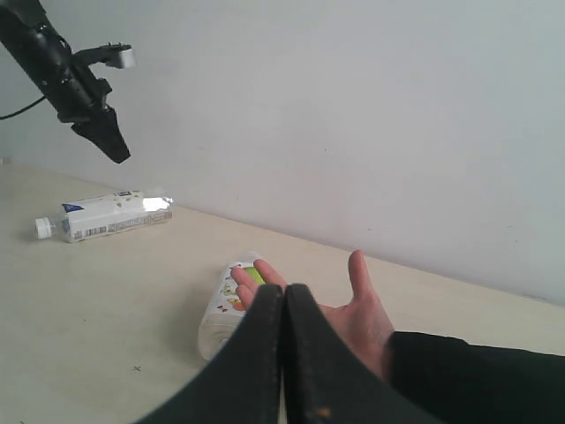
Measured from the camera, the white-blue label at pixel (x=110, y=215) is 693 mm away.
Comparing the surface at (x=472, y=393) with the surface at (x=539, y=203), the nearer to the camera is the surface at (x=472, y=393).
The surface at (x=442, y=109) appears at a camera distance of 606 mm.
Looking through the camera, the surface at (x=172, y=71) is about 755 mm away.
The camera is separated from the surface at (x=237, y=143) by 754 mm.
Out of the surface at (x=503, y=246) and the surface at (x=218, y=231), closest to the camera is the surface at (x=503, y=246).
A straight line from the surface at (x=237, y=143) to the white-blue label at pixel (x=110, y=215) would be 237 mm long.
